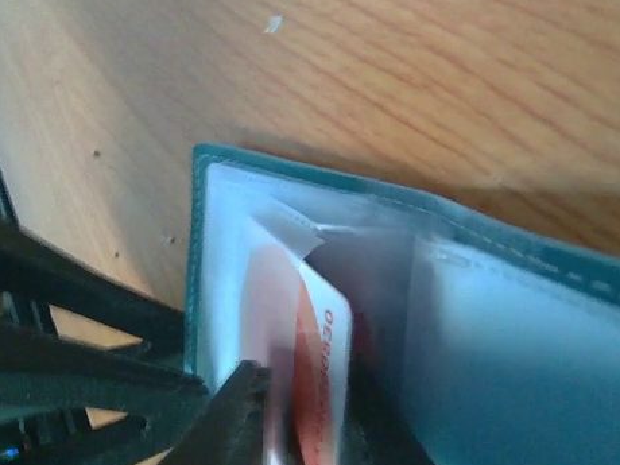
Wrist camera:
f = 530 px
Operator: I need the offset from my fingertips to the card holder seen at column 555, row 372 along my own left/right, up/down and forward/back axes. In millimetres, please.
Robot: Right 34 millimeters; up 19 millimeters; back 16 millimeters.
